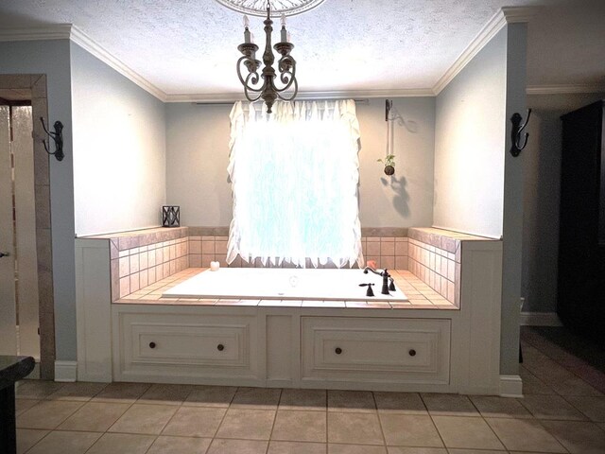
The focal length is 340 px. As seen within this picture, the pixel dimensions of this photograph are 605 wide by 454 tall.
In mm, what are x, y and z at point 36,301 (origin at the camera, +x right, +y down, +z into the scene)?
(-1807, 504, 2281)

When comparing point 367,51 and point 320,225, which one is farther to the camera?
point 320,225

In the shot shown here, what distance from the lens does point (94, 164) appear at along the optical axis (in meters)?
2.25

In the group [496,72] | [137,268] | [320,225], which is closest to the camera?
[496,72]

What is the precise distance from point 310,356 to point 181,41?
7.03 feet

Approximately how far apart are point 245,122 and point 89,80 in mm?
1190

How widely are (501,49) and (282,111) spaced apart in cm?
166

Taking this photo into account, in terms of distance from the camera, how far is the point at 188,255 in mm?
3188

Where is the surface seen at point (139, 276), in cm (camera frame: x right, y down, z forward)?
(-118, 36, 243)

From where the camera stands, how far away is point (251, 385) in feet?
6.86

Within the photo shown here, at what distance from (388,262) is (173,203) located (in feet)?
6.88

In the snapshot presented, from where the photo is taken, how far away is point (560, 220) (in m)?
3.08

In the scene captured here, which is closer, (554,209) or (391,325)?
(391,325)

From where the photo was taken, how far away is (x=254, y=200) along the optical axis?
3014mm

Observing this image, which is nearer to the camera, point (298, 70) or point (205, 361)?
point (205, 361)

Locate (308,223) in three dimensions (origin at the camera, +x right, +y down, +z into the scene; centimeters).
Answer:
(5, -3, 297)

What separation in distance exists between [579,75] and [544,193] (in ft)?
3.28

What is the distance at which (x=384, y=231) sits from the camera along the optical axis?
120 inches

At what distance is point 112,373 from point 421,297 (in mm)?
2052

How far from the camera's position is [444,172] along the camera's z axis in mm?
2764

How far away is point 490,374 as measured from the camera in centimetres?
200

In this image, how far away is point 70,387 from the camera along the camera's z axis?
208 cm

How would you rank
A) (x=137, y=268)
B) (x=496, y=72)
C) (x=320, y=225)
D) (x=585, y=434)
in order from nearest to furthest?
(x=585, y=434) → (x=496, y=72) → (x=137, y=268) → (x=320, y=225)
